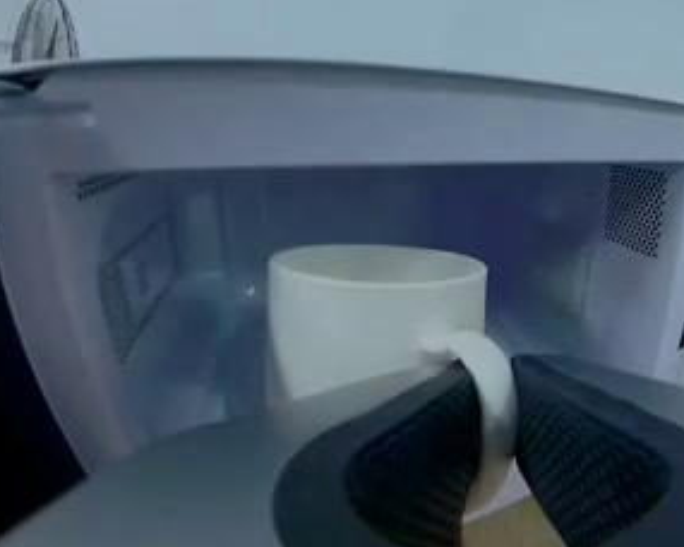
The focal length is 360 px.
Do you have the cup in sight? Yes
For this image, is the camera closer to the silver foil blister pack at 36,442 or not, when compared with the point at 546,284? I can't answer that: there isn't a silver foil blister pack in the photo.
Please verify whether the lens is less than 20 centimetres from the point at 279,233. No
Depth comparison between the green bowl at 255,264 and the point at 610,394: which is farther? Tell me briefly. I can't answer that: there isn't a green bowl in the photo.
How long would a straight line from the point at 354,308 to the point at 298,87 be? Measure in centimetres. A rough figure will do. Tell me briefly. From the point at 354,308 to the point at 298,87 it is 7 centimetres.
